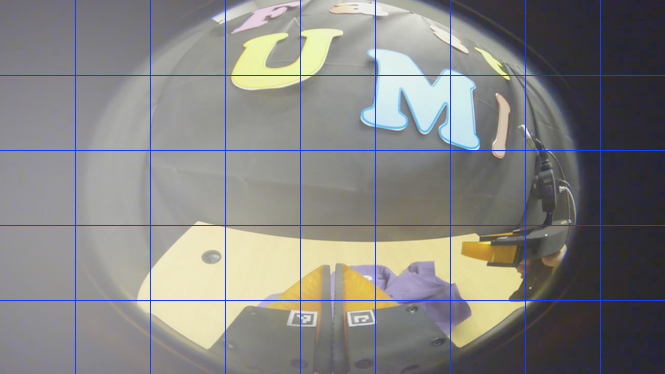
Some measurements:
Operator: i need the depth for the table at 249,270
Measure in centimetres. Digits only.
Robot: 36.1
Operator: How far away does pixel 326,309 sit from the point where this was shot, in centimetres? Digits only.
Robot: 6.8
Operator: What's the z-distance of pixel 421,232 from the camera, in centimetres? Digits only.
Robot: 55.8
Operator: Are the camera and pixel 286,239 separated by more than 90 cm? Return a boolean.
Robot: false
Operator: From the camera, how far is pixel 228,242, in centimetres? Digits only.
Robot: 45.3
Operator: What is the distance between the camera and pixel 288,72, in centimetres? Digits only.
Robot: 28.9
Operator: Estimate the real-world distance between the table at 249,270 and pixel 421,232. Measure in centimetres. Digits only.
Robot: 60.6
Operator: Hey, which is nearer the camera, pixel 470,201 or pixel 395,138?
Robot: pixel 395,138
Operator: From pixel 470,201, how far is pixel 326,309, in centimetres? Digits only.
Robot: 68.9
